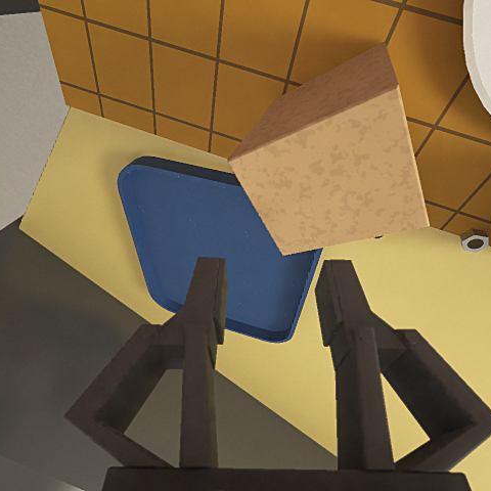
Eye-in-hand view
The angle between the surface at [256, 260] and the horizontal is 0°.
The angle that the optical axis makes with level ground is 44°.
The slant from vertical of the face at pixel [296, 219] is 90°.
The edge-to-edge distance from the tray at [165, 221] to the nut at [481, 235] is 4.0 inches.
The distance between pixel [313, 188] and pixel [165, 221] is 8.8 inches.
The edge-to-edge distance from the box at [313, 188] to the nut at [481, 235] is 3.7 inches.
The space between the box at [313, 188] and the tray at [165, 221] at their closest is 0.6 inches.
